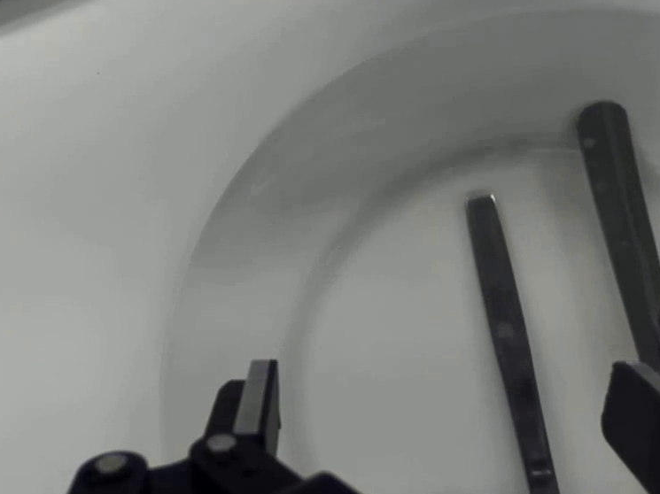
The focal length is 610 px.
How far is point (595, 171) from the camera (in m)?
0.199
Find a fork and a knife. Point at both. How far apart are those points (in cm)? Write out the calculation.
Fork: at (619, 215), depth ~ 19.7 cm
Knife: at (509, 330), depth ~ 20.9 cm
Difference in the image plane ~ 4.9 cm
Depth difference = 20.9 - 19.7 = 1.2 cm
Straight-line distance = sqrt(difference in the image plane**2 + depth difference**2) = sqrt(4.9**2 + 1.2**2) = 5.0 cm
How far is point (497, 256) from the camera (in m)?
0.211
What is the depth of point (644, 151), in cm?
20.6
